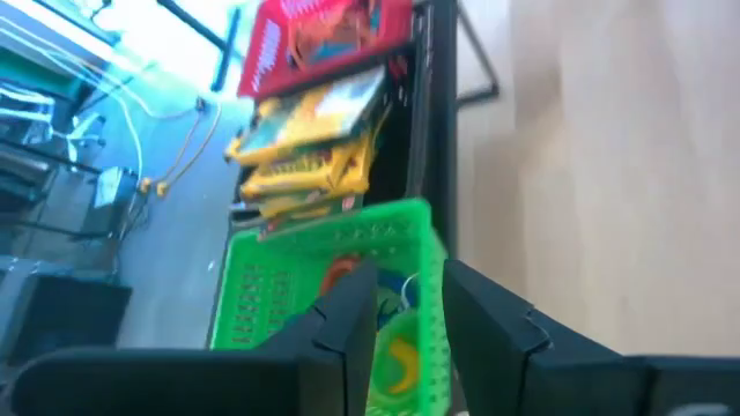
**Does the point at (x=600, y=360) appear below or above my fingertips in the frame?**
below

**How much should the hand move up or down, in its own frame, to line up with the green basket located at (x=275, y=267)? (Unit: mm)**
down 76 mm

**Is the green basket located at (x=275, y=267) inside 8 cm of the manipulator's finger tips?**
no

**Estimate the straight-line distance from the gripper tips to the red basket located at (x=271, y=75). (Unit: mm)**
270 mm

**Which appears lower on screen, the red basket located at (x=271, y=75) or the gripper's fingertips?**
the gripper's fingertips

